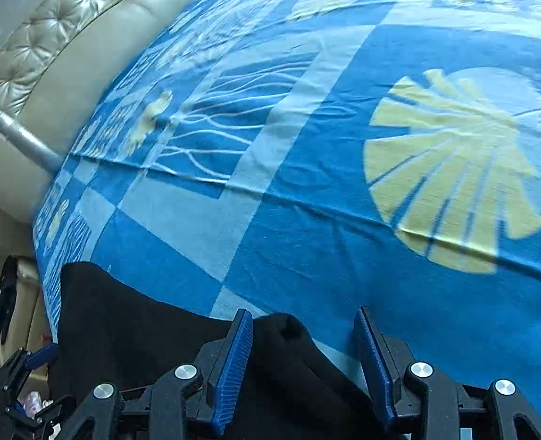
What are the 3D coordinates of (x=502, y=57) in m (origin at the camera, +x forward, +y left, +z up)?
(0.121, -0.146, 0.113)

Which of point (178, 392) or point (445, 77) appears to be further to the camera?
point (445, 77)

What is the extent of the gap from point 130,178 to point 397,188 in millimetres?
299

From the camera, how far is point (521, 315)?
2.86 inches

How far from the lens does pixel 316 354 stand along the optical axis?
0.113m

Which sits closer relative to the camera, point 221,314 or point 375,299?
point 375,299

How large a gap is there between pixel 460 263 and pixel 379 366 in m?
0.055

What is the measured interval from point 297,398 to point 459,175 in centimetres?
12.4

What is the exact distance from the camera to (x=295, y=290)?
0.439ft

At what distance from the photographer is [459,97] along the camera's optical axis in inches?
5.06

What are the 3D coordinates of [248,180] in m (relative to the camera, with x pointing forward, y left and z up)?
(0.187, 0.014, 0.026)

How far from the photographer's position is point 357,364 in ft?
0.336

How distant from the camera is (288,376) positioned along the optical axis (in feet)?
0.372

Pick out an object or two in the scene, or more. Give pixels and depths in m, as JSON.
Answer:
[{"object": "pants", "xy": [136, 328], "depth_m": 0.174}]

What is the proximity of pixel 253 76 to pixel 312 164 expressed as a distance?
0.153m

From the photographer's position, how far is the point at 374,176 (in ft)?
0.448

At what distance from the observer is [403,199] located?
0.122 m

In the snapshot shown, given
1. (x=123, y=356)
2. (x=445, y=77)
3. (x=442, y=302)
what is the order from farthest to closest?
(x=123, y=356), (x=445, y=77), (x=442, y=302)
